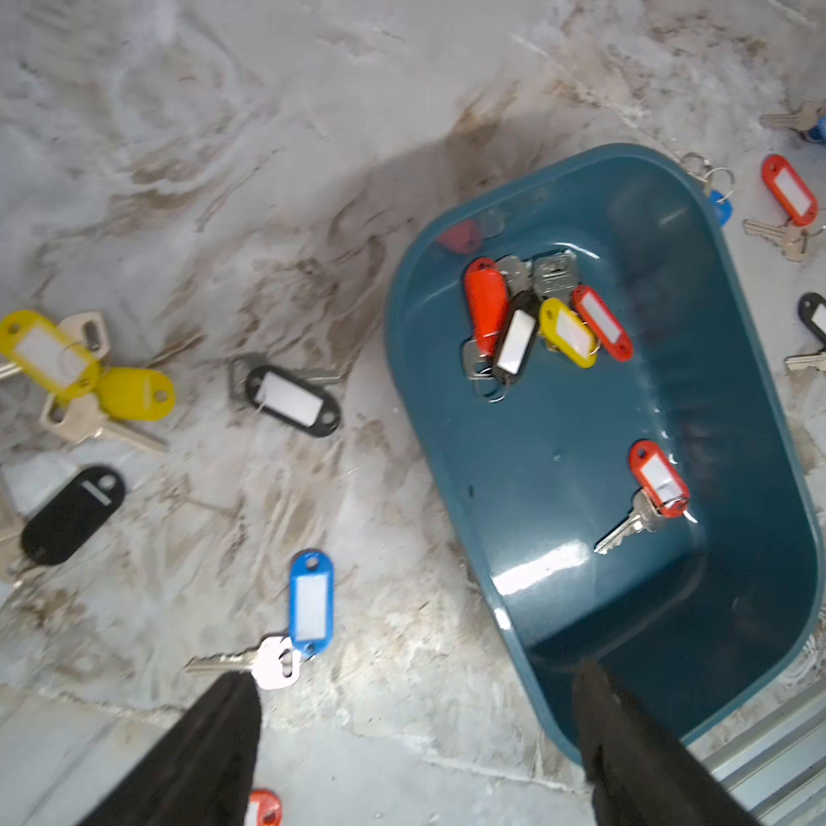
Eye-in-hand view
In standard image coordinates, where y grows downward, which of the white tag at (593, 308) or the silver key at (272, 661) has the larger y value? -> The silver key
If I push the silver key at (272, 661) from its right side, will it move away from the centre or toward the centre of the photo? -> Away from the centre
If the wrist camera were aimed at the white tag at (593, 308), which way should it pan to aim at the blue tag at (313, 569), right or left? -> Left
Which would survive longer if the image were gradually cropped from the right: the white tag at (593, 308) or the blue tag at (313, 569)? -> The blue tag
If the camera pans steadily, which direction, right or left, makes the silver key at (272, 661) drop out of view soonest? -> Right
